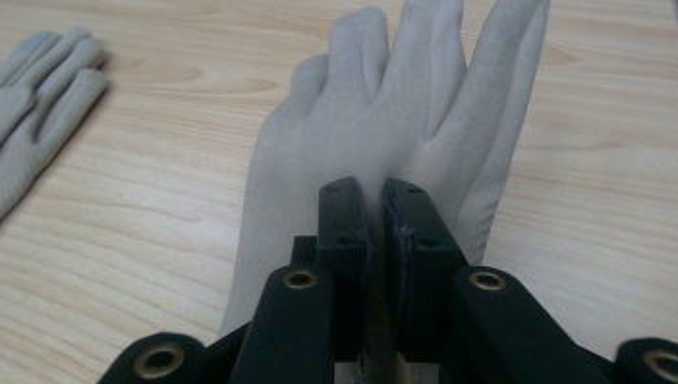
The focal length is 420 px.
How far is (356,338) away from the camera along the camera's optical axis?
0.08 meters

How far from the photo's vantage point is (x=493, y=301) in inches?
2.62

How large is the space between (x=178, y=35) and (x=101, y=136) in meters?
0.09

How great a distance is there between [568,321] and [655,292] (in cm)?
3.9

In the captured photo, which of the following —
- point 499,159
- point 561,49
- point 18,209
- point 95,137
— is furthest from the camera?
point 561,49

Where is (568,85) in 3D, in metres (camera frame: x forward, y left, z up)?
(0.238, -0.128, 0.059)

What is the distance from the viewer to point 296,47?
0.870 ft

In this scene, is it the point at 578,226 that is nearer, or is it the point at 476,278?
the point at 476,278

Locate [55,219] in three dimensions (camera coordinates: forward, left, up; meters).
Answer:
(0.200, 0.138, -0.013)

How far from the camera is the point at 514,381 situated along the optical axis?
0.05m

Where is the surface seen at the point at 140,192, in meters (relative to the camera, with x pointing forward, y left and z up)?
(0.206, 0.099, 0.000)

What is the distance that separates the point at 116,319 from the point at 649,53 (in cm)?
31.7

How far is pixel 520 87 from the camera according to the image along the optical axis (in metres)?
0.15

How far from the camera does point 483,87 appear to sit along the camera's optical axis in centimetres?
14.7

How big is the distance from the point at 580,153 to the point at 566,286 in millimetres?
74

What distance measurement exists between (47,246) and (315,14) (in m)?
0.21

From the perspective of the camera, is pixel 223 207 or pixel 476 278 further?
pixel 223 207

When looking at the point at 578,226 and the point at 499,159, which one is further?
the point at 578,226

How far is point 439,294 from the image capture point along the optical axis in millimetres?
77

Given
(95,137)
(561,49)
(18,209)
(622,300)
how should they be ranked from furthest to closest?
(561,49) → (95,137) → (18,209) → (622,300)

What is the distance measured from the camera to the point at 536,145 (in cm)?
21.5

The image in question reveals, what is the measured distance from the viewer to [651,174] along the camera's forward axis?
0.665 feet

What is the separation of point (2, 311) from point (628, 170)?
0.29 m
